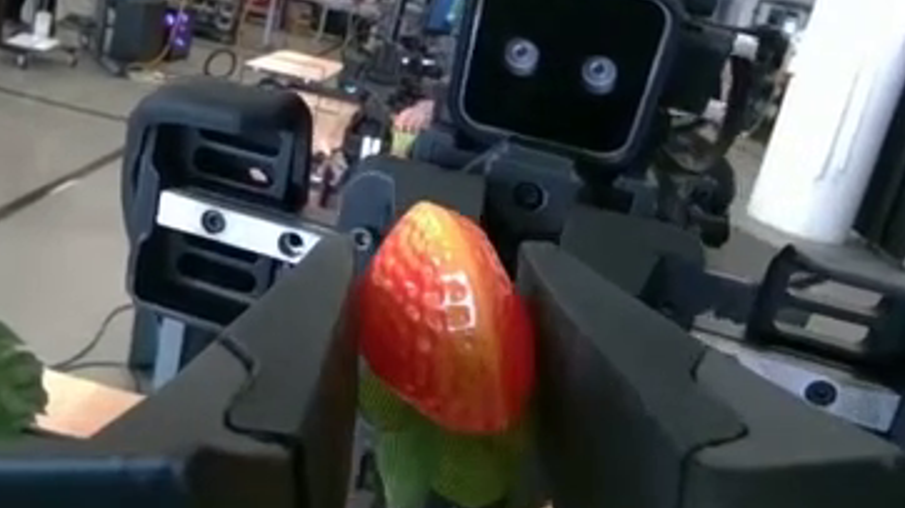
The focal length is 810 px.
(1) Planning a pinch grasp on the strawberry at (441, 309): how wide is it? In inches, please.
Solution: 0.9 in
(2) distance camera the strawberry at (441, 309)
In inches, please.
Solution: 3.5 in
